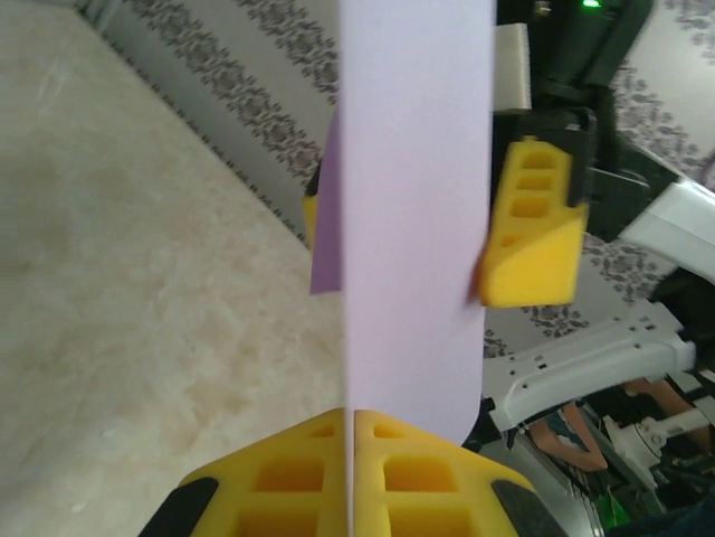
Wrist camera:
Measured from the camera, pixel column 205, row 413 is 39 cm away.
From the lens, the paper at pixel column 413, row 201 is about 11 cm away.
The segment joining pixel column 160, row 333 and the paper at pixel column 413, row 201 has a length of 36 cm.
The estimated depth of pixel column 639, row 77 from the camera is 61 cm.
